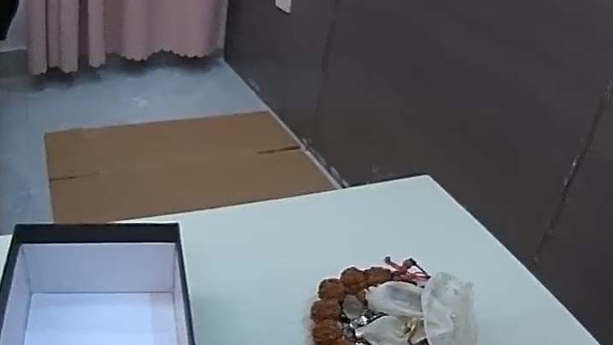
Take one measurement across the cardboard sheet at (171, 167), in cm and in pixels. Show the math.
True size ≈ 67.2 cm
Edges: (49, 179), (307, 155)
Size in pixels = √((307 - 49)² + (179 - 155)²) = 259 px
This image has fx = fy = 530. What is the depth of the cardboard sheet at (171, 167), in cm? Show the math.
Distance from the camera = focal length · true size / size in pixels = 530 · 67.2 / 259 = 137.5 cm
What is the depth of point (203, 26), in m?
1.721
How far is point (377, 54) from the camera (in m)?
1.110
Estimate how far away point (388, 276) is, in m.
0.358
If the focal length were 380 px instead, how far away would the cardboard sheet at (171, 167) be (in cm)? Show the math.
Distance from the camera = focal length · true size / size in pixels = 380 · 67.2 / 259 = 98.6 cm
